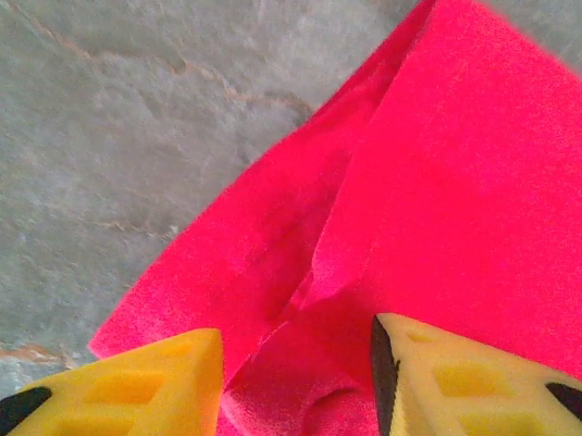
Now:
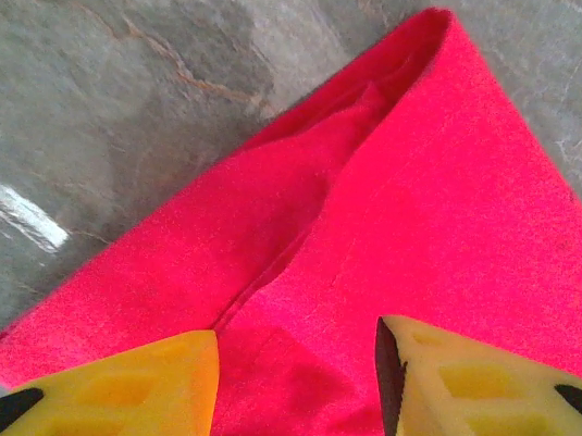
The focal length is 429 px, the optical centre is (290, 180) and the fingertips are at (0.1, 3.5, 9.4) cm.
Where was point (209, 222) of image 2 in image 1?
[256, 212]
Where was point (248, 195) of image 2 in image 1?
[288, 184]
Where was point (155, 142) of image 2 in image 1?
[213, 151]
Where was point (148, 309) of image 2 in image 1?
[212, 291]
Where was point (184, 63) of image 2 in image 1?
[228, 82]
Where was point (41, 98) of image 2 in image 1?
[130, 128]
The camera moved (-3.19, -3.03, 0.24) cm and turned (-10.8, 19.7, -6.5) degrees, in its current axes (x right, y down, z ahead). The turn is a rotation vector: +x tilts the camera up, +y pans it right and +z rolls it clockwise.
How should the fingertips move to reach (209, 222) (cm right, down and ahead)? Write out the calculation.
In image 1: (256, 212)
Lens distortion: small
Without the rotation = (256, 212) rotated by (10.8, -19.7, 6.5) degrees = (97, 116)
Shift in x = 97 − 209 = -112 px
Pixels from centre = 97 − 290 = -193 px
Depth = (focal length × move right − pixels from centre × move ahead) / shift = (429 × (-3.19) − (-193) × 0.24) / (-112) = (-1368.51 − (-46.32)) / (-112) = -1322.19 / (-112) = 11.8 cm
Right of the camera = (x − centre x) × depth / focal length = (209 − 290) × 11.8 / 429 = -2.2 cm
Down from the camera = (y − centre y) × depth / focal length = (222 − 180) × 11.8 / 429 = 1.2 cm
From the fingertips = (right, down, depth) − fingertips = (-2.2, 1.2, 11.8) − (0.1, 3.5, 9.4) = (-2.3, -2.3, 2.4) cm
Between the fingers? no
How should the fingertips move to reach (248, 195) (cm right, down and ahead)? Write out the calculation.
In image 1: (288, 184)
Lens distortion: small
Without the rotation = (288, 184) rotated by (10.8, -19.7, 6.5) degrees = (137, 90)
Shift in x = 137 − 248 = -111 px
Pixels from centre = 137 − 290 = -153 px
Depth = (focal length × move right − pixels from centre × move ahead) / shift = (429 × (-3.19) − (-153) × 0.24) / (-111) = (-1368.51 − (-36.72)) / (-111) = -1331.79 / (-111) = 12.0 cm
Right of the camera = (x − centre x) × depth / focal length = (248 − 290) × 12.0 / 429 = -1.2 cm
Down from the camera = (y − centre y) × depth / focal length = (195 − 180) × 12.0 / 429 = 0.4 cm
From the fingertips = (right, down, depth) − fingertips = (-1.2, 0.4, 12.0) − (0.1, 3.5, 9.4) = (-1.3, -3.1, 2.6) cm
Between the fingers? no
